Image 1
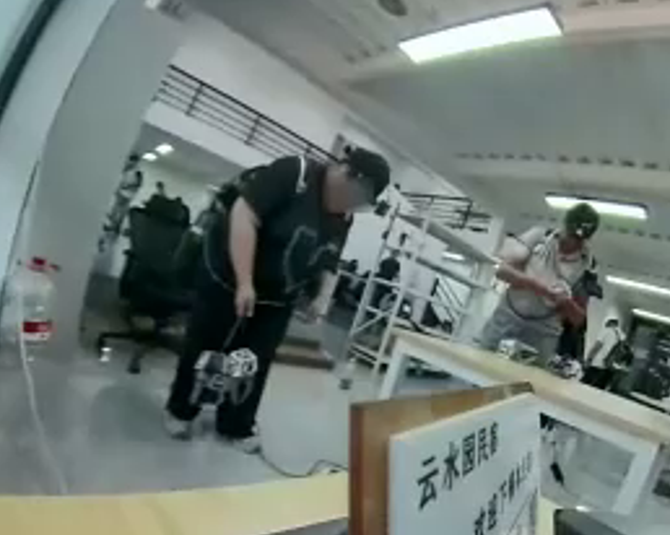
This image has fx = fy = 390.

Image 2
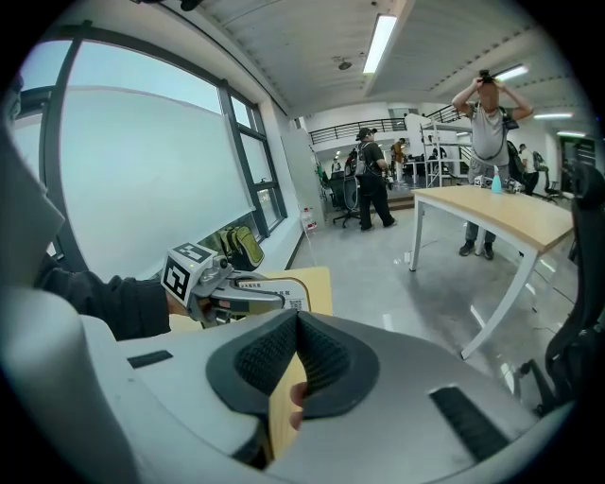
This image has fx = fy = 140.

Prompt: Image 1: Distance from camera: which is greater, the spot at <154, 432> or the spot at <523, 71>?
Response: spot at <523, 71>

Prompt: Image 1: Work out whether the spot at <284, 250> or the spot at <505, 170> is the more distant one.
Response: spot at <505, 170>

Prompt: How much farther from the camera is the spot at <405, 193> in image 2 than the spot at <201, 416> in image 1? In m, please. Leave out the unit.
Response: 1.03

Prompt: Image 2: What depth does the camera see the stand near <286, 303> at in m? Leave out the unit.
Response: 0.20

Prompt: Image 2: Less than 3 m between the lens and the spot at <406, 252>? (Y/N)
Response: Y

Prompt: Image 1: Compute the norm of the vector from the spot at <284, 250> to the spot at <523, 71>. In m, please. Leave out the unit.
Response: 2.41

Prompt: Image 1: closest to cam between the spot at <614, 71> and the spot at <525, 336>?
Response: spot at <525, 336>

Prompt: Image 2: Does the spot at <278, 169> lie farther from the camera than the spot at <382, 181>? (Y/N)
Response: Y

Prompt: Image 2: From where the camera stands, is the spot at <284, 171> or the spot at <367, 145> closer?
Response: spot at <367, 145>

